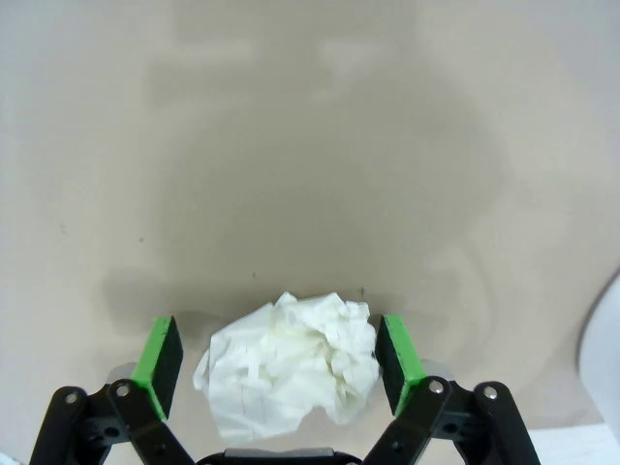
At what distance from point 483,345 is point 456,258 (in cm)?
6.1

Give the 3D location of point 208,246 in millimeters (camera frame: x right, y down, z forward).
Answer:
(-38, 2, 128)

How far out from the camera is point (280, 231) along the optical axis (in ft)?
0.414

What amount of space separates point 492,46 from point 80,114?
0.146m

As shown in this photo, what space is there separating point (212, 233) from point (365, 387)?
8.2 cm

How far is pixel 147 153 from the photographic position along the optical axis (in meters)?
0.110

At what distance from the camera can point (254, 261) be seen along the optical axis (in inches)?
5.18

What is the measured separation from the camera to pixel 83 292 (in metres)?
0.136

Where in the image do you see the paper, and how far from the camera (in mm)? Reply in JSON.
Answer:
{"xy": [292, 365], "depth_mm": 121}

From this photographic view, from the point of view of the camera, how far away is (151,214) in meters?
0.121

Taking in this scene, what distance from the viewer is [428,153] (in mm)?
115

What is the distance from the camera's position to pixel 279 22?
0.093m

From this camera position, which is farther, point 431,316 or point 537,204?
point 431,316

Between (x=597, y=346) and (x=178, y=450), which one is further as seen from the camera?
(x=597, y=346)

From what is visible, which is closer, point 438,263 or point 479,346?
point 438,263

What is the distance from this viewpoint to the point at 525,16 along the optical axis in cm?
9.1

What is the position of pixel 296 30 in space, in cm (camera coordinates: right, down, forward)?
(-0.4, -6.5, 9.5)

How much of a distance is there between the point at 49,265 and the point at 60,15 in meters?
0.106
